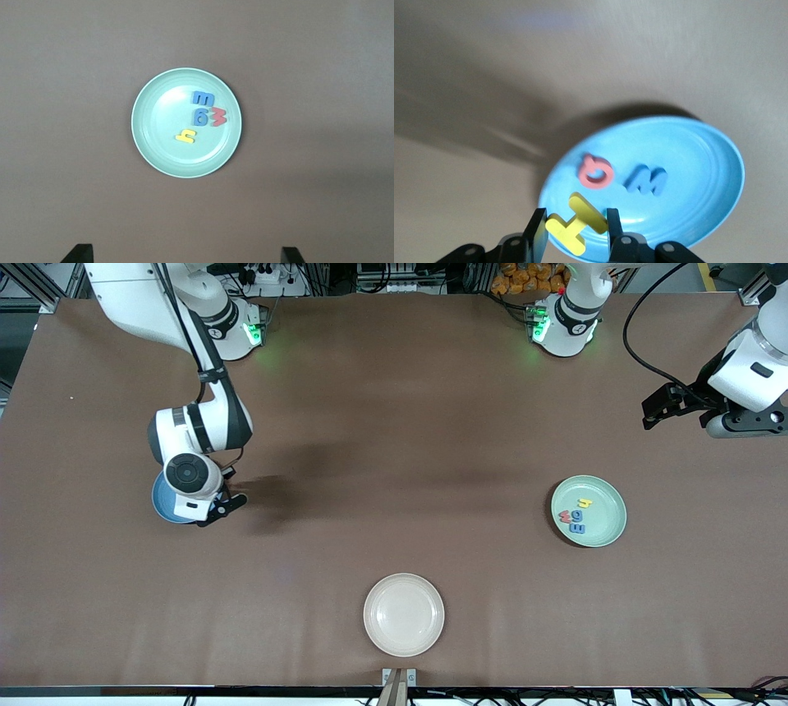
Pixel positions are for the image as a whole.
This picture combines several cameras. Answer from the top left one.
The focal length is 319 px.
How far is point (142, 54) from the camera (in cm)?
58.2
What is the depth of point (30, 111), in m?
0.61
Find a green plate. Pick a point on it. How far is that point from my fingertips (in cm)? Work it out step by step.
Where the fingertips would meet: pixel (187, 262), depth ≈ 16.4 cm
Green plate: pixel (158, 119), depth ≈ 59.6 cm
Ahead = object depth - fingertip depth = 59.6 - 16.4 = 43.2 cm
Right of the fingertips ≈ -8.3 cm
Down from the fingertips ≈ -10.5 cm
Distance = √(ahead² + right² + down²) = √(43.2² + (-8.3)² + (-10.5)²) = 45.2 cm
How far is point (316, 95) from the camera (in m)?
0.58
